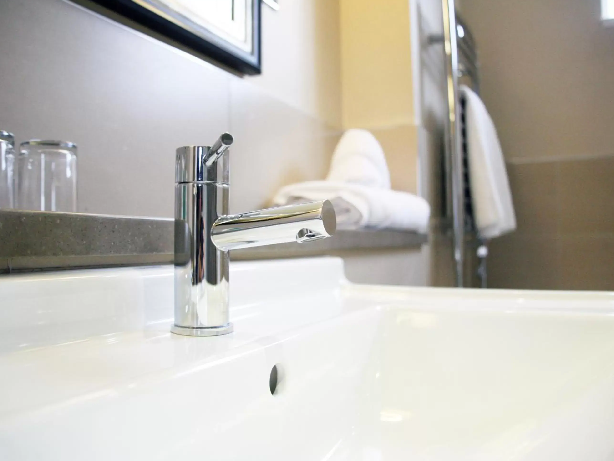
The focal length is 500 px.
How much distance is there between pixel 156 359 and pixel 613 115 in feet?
6.19

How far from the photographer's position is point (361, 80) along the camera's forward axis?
4.43ft

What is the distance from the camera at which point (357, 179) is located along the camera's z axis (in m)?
1.09

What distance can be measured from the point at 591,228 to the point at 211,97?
152 cm

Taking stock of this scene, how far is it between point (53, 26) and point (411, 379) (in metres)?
0.55

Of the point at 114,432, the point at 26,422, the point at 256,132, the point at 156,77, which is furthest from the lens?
the point at 256,132

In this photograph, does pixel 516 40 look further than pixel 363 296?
Yes

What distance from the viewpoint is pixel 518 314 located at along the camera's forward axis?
53 centimetres

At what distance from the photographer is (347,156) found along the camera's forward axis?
1119 millimetres

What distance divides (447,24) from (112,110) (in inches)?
45.4

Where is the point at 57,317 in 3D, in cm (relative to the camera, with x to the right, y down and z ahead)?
(-18, 6, 36)

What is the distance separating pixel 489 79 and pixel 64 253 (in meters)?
1.89

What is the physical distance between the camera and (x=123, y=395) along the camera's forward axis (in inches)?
10.3

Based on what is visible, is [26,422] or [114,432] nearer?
[26,422]

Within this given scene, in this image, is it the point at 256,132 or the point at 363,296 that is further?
the point at 256,132

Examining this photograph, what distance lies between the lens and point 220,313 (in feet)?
1.36

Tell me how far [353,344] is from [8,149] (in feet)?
1.26

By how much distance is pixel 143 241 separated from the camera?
45 centimetres

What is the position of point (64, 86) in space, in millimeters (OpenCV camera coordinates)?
(-271, -161, 549)

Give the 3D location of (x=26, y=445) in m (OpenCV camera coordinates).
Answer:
(-0.12, 0.09, 0.21)

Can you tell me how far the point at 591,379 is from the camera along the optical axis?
18.6 inches

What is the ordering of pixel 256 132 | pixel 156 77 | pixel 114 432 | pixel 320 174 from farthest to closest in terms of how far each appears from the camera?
1. pixel 320 174
2. pixel 256 132
3. pixel 156 77
4. pixel 114 432

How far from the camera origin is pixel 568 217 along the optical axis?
1797 millimetres
